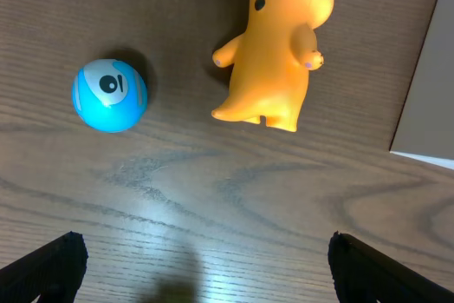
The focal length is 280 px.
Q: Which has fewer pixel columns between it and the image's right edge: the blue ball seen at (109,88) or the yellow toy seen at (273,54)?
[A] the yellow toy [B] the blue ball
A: A
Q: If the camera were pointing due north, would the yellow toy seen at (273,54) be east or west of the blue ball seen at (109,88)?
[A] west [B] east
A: B
